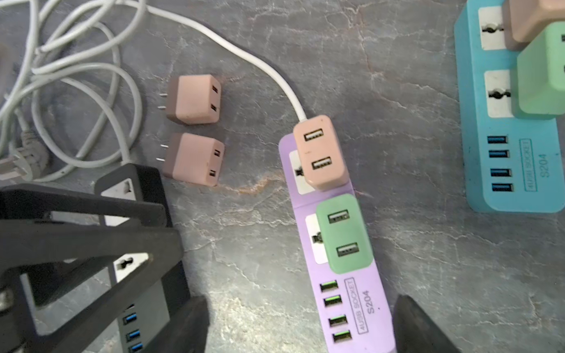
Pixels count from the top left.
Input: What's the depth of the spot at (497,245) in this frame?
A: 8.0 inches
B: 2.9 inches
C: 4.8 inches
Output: A
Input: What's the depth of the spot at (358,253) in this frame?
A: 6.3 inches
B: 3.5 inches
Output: A
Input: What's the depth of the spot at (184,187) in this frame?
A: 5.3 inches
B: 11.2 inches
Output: B
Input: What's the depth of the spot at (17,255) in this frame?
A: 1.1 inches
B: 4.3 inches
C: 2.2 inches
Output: B
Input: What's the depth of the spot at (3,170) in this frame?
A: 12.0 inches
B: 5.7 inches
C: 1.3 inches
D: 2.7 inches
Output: A
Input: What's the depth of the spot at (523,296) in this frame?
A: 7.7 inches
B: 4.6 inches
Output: A
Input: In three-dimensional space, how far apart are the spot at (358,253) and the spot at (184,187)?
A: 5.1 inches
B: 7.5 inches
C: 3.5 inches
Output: B
